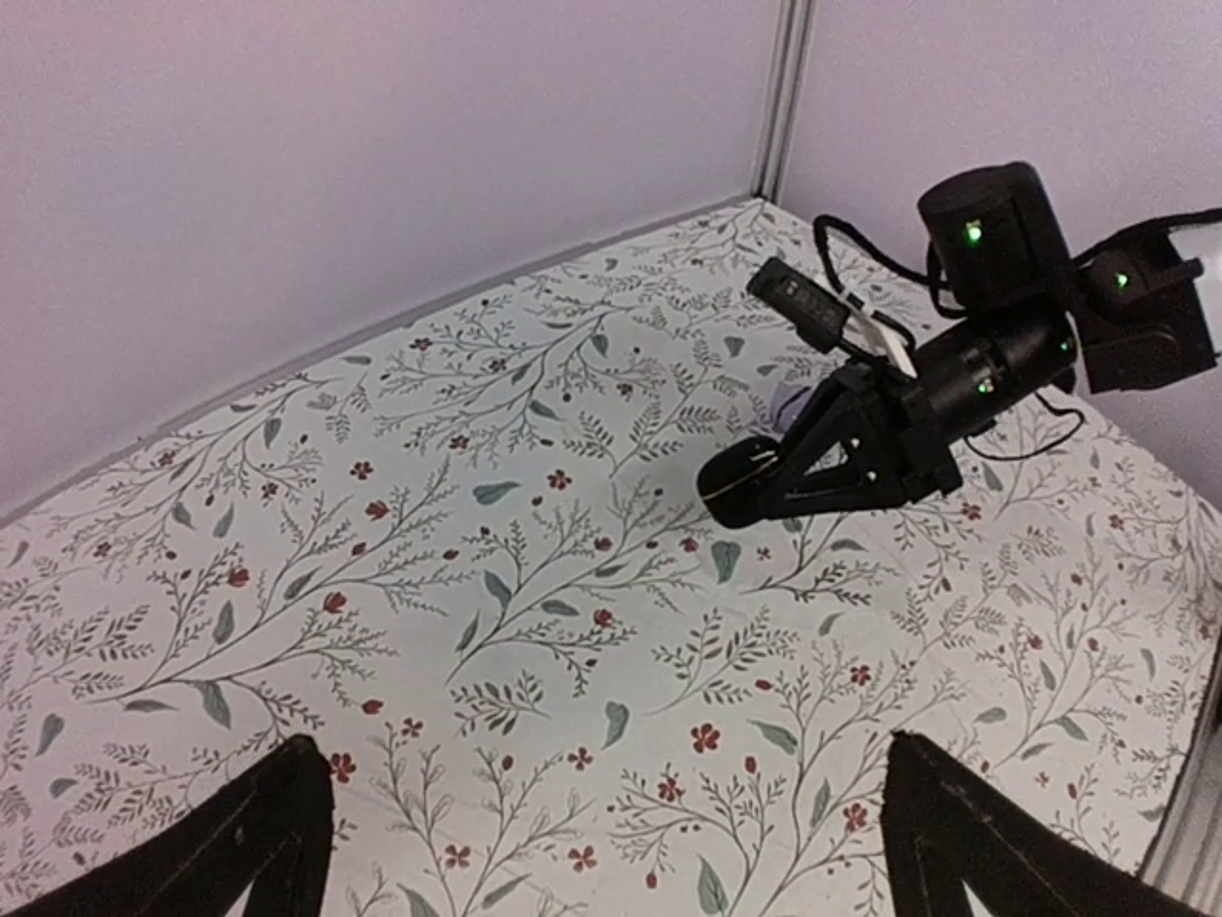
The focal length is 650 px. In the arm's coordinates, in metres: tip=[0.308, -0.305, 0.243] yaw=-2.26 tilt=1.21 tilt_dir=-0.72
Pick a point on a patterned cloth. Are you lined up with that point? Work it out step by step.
Patterned cloth: pixel (434, 554)
Going straight down, the gripper lands at: (572, 897)
Error right in the picture ≈ -0.094 m
Error up in the picture ≈ 0.202 m
Picture right, in the arm's axes = (cos(yaw), sin(yaw)) = (cos(-2.26), sin(-2.26)) = (-0.636, -0.772)
Picture up, in the arm's axes = (-sin(yaw), cos(yaw)) = (0.772, -0.636)
Move = error right × picture right + error up × picture up = -0.094 × (-0.636, -0.772) + 0.202 × (0.772, -0.636) = (0.216, -0.056) m
New position = tip + move = (0.308, -0.305) + (0.216, -0.056) = (0.524, -0.361) m
Distance to move = √(0.216² + (-0.056)²) = 0.223 m
Lined up (within 0.02 m)? 0.223 ≥ 0.02, so no
